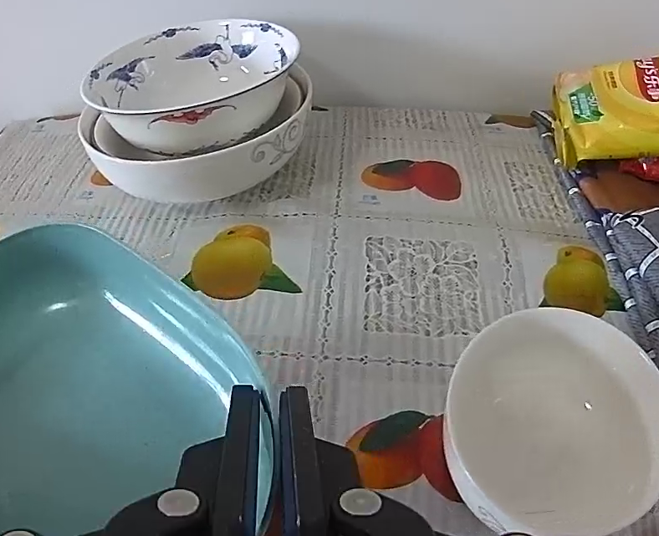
Prompt: Which has the larger depth value, the surface at <201, 528> or the surface at <164, 38>?
Response: the surface at <164, 38>

Prompt: How far is the white bowl at <199, 165> from where the picture was taken? No need to be exact.
Response: roughly 339 millimetres

Prompt: Need depth of the surface at <492, 369> from the camera. No need to be exact.
Response: roughly 249 millimetres

Prompt: Quick one: how much further out is the surface at <611, 106> than the surface at <392, 363>? No need to be exact.
Response: roughly 76 millimetres

Prompt: I want to know how far the surface at <17, 74> is from the camera. No need to be exact.
Response: roughly 490 millimetres

Prompt: In this picture, how far from the camera is the surface at <487, 116>? No need to be exact.
Response: roughly 500 millimetres

